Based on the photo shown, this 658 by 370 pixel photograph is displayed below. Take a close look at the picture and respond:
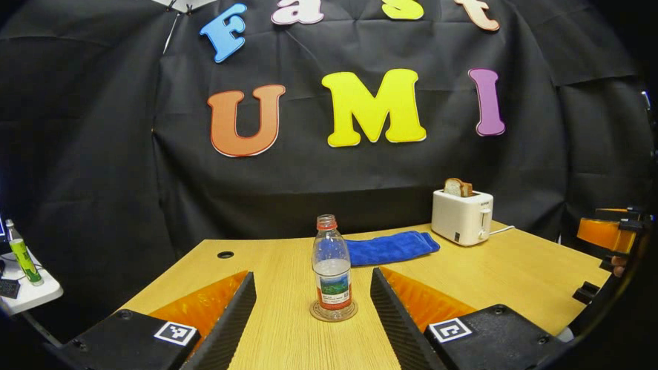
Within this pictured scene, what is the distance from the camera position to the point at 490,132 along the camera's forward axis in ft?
2.241

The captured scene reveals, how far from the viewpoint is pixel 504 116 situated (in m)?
0.659

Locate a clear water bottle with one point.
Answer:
(332,266)

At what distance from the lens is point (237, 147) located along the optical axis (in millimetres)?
749

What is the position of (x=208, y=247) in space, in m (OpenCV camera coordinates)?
(-0.397, 0.242, 0.687)

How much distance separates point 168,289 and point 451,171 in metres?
0.926

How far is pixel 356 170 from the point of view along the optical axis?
0.748 metres

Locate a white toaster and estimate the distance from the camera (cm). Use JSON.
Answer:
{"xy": [463, 216], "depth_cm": 57.4}

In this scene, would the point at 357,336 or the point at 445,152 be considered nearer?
the point at 357,336

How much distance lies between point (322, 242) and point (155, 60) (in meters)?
1.040

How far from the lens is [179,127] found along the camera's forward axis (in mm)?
724

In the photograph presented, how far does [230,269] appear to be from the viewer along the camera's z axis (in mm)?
546

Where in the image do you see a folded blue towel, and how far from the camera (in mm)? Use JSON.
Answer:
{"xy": [392, 248], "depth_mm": 595}

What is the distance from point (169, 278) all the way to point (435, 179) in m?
0.872

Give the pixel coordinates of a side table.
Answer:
[24, 282]

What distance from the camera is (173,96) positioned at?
28.06 inches

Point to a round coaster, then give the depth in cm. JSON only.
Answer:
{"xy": [334, 315], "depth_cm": 35.7}

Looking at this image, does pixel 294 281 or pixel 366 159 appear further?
pixel 366 159

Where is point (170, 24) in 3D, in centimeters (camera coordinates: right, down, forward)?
(-74.8, -86.2, 66.6)

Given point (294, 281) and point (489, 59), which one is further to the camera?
point (489, 59)

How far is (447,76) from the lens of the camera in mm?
689

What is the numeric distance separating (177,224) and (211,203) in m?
0.194
